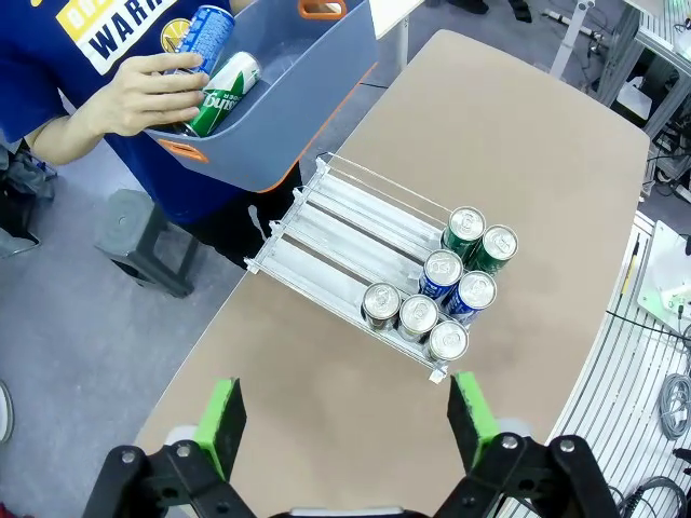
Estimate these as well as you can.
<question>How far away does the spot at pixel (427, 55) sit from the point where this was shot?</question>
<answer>0.79 meters</answer>
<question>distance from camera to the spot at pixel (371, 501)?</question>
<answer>0.55 meters</answer>
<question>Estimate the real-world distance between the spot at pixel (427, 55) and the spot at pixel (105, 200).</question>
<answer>1.89 meters</answer>
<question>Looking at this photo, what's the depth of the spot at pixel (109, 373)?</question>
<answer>1.57 meters</answer>
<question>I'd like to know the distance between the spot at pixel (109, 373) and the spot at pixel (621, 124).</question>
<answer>2.16 meters</answer>
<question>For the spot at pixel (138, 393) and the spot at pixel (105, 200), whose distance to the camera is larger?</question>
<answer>the spot at pixel (105, 200)</answer>
